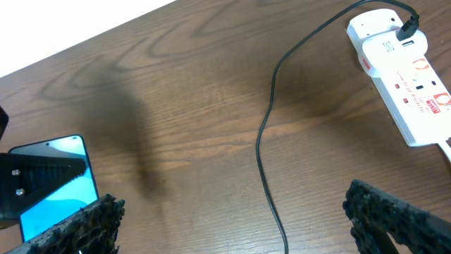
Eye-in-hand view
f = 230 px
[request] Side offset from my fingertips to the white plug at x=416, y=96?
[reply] 24.9 centimetres right
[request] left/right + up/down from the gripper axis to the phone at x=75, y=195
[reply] 17.2 centimetres left / 11.1 centimetres down
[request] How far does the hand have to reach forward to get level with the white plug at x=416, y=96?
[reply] 21.4 centimetres
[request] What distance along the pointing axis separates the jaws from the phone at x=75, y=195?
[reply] 13.3 centimetres
